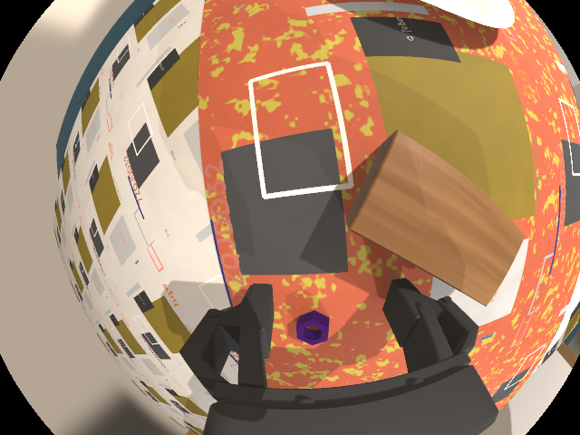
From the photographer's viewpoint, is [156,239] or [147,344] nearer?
[156,239]

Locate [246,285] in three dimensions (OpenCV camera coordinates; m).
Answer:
(-0.029, 0.045, 0.123)

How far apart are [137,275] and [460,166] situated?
0.920 feet

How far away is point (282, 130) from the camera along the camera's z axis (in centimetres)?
10.1

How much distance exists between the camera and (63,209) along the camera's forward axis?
225 millimetres

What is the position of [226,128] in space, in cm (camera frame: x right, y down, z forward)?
(-3.9, -5.4, 10.8)

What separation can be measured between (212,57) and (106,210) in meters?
0.20

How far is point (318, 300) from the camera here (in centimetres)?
11.2

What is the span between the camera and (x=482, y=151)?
0.07m

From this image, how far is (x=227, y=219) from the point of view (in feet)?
0.39

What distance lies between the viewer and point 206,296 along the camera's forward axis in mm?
135

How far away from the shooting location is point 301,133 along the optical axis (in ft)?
0.32

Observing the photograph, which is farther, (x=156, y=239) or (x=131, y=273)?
(x=131, y=273)

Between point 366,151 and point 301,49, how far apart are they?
74mm

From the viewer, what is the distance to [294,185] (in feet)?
0.34

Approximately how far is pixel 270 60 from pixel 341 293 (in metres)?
0.15

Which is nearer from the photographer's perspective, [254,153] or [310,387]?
[254,153]
